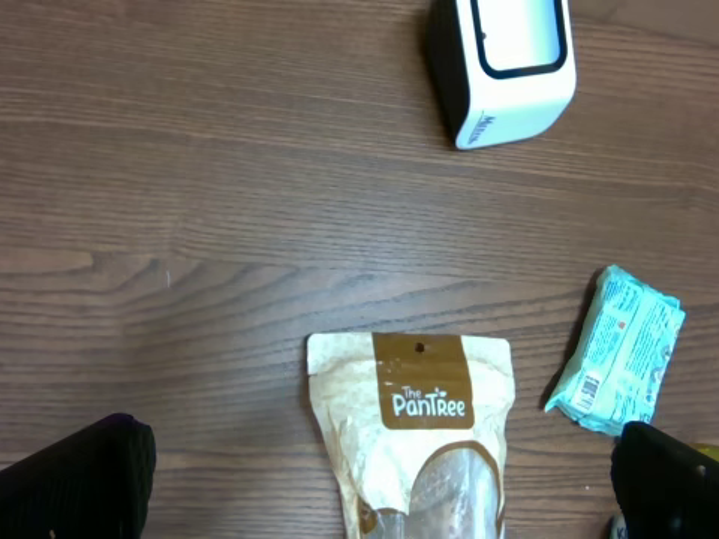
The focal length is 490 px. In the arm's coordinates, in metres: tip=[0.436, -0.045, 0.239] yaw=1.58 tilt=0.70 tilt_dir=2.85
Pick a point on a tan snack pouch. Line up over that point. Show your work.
Tan snack pouch: at (412, 391)
Going straight down, the gripper lands at: (287, 392)
Error right in the image: about 0.078 m
Error up in the image: about 0.002 m
Image right, in the arm's axes = (cos(yaw), sin(yaw)) = (cos(1.58), sin(1.58)) = (-0.009, 1.000)
Image up, in the arm's axes = (-sin(yaw), cos(yaw)) = (-1.000, -0.009)
Move = error right * image right + error up * image up = 0.078 * (-0.009, 1.000) + 0.002 * (-1.000, -0.009) = (-0.003, 0.078) m
New position = tip + move = (0.436, -0.045) + (-0.003, 0.078) = (0.433, 0.033) m
Length of the move = sqrt((-0.003)^2 + 0.078^2) = 0.078 m
Lined up before the move (within 0.02 m)? 0.078 >= 0.02, so no
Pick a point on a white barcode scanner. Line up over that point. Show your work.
White barcode scanner: at (499, 39)
Going straight down, the gripper lands at: (287, 392)
Error right in the image: about 0.124 m
Error up in the image: about 0.236 m
Image right, in the arm's axes = (cos(yaw), sin(yaw)) = (cos(1.58), sin(1.58)) = (-0.009, 1.000)
Image up, in the arm's axes = (-sin(yaw), cos(yaw)) = (-1.000, -0.009)
Move = error right * image right + error up * image up = 0.124 * (-0.009, 1.000) + 0.236 * (-1.000, -0.009) = (-0.237, 0.122) m
New position = tip + move = (0.436, -0.045) + (-0.237, 0.122) = (0.199, 0.077) m
Length of the move = sqrt((-0.237)^2 + 0.122^2) = 0.267 m
Lined up before the move (within 0.02 m)? 0.267 >= 0.02, so no
